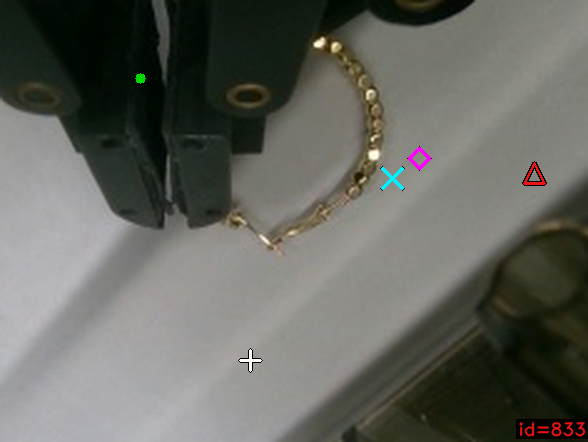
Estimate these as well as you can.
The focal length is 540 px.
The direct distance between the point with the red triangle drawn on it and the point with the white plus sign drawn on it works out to 0.08 meters.
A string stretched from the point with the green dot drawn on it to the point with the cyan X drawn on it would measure 0.06 meters.
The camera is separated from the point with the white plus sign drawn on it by 0.14 meters.
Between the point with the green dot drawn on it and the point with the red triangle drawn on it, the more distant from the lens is the point with the red triangle drawn on it.
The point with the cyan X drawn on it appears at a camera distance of 0.12 meters.
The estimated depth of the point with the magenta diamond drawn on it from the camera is 0.12 meters.
